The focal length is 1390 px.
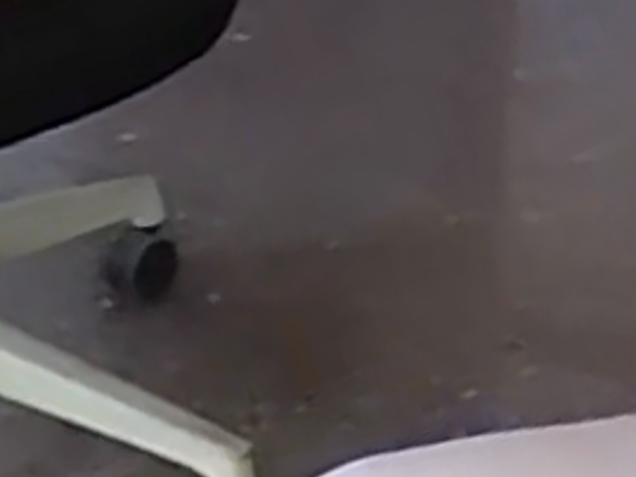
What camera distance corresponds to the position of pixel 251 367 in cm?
127.0

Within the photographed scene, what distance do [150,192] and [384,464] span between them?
91.9 cm

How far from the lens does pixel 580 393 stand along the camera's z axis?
4.192 ft

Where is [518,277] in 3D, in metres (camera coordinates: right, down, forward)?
(0.194, 0.039, 1.386)

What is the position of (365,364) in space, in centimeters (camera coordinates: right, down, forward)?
(4.4, 11.7, 129.8)

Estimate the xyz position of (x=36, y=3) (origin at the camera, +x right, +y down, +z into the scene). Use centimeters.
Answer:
(-14.7, -12.4, 72.9)

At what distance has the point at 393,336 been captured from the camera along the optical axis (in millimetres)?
1323

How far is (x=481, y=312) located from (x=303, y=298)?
0.170 metres

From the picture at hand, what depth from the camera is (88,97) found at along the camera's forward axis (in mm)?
789

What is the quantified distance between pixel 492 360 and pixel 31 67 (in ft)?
2.179

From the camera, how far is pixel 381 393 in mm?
1232

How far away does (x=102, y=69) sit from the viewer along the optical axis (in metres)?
0.777

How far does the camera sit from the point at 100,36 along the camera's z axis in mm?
760

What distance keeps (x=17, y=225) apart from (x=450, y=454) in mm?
859

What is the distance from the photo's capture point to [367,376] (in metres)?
1.281

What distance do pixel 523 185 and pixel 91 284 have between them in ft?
1.520

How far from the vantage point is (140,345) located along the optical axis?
124.5 cm

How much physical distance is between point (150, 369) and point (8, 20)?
21.51 inches
